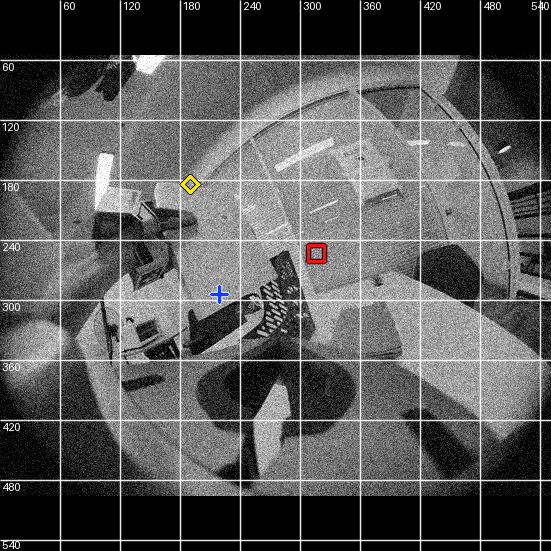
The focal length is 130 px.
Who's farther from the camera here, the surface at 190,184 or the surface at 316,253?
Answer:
surface at 190,184
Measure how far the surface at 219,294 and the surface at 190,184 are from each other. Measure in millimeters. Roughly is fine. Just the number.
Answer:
2062
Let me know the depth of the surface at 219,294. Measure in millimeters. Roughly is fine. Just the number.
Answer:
232
